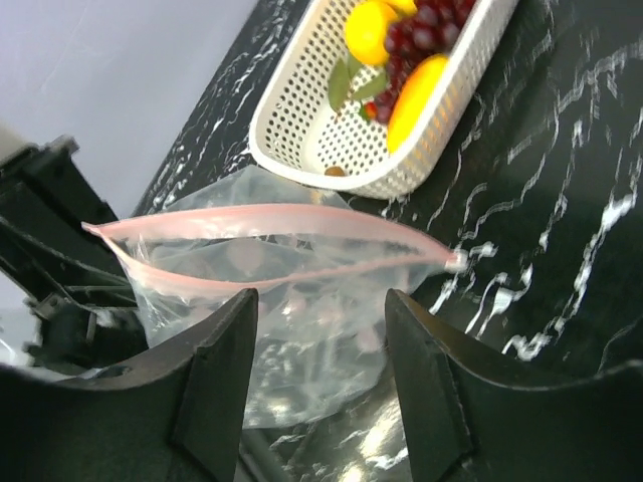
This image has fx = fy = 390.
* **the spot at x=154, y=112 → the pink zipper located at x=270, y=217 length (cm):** 69.9
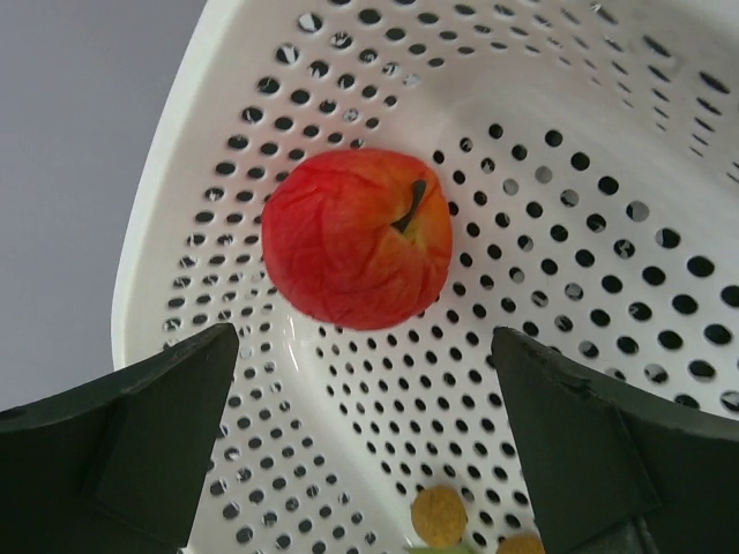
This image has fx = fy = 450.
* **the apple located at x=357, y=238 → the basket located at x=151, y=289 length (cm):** 10.0
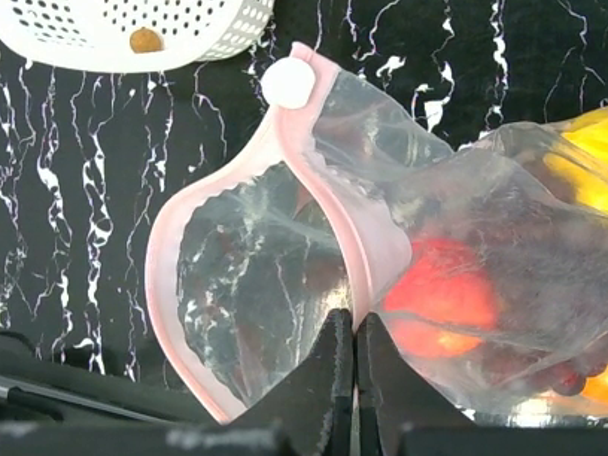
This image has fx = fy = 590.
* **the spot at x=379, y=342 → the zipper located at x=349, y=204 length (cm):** 4.8
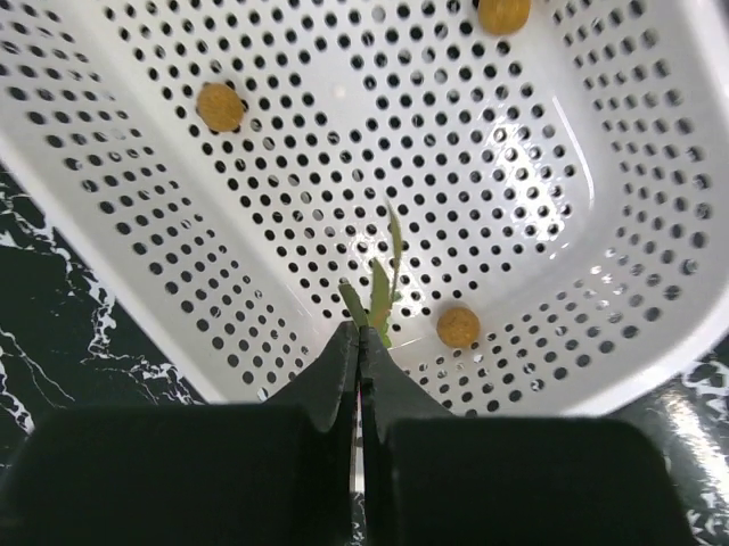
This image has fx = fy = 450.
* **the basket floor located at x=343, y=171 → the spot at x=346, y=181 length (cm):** 0.6
